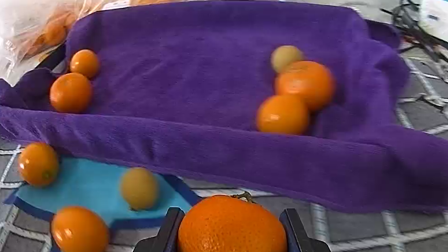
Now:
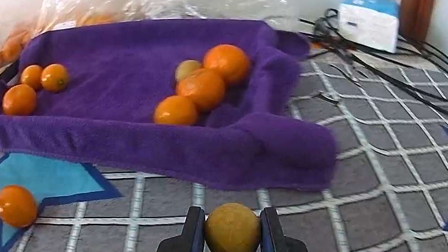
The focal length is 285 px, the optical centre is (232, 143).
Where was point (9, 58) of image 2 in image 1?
[51, 42]
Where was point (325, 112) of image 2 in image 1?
[433, 120]
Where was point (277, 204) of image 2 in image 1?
[403, 229]
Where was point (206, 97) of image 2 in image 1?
[315, 97]
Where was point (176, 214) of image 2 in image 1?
hidden
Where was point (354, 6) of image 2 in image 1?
out of view
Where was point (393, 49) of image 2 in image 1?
out of view
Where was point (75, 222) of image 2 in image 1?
out of view
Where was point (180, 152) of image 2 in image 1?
[301, 168]
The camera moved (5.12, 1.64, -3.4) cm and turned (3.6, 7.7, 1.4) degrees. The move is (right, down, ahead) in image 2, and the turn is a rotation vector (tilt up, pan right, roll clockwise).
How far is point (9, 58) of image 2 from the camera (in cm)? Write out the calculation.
Match in image 1: (51, 42)
Lens distortion: too large to triangulate
Estimated depth ~ 37.0 cm
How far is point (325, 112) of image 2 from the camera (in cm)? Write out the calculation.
Match in image 1: (433, 120)
Lens distortion: too large to triangulate
Estimated depth ~ 23.8 cm
